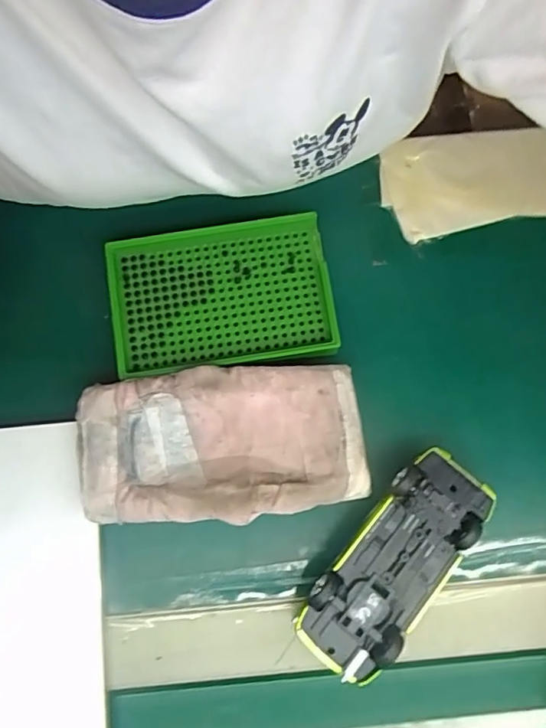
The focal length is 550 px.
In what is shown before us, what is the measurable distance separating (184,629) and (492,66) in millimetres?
343

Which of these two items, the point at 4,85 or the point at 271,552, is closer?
the point at 4,85

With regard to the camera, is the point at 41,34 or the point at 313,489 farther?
the point at 313,489

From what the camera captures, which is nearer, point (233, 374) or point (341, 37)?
point (341, 37)

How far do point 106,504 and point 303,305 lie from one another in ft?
0.56

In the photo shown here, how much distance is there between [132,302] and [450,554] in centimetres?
24.5

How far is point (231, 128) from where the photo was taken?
9.65 inches

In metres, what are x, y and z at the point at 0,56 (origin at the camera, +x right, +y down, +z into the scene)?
(-0.105, -0.119, 0.211)

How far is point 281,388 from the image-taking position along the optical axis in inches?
12.82

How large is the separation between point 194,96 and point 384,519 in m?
0.24

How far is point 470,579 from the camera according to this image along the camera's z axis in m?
0.34

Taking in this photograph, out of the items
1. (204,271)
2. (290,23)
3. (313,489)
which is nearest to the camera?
(290,23)

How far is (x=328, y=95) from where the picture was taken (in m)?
0.24

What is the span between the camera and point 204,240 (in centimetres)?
36.0

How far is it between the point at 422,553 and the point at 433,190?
239 millimetres

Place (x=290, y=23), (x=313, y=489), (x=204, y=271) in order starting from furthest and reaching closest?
(x=204, y=271), (x=313, y=489), (x=290, y=23)

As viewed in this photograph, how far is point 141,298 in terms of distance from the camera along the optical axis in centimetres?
35.4

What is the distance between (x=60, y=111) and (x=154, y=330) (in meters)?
0.14

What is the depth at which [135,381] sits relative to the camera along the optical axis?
1.065ft

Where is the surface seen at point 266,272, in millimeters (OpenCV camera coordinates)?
(-5, -60, 357)

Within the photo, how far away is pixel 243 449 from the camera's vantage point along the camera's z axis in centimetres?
33.4

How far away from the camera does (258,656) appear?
0.33 m

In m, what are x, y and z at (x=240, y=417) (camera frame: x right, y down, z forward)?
(-0.020, 0.033, 0.337)
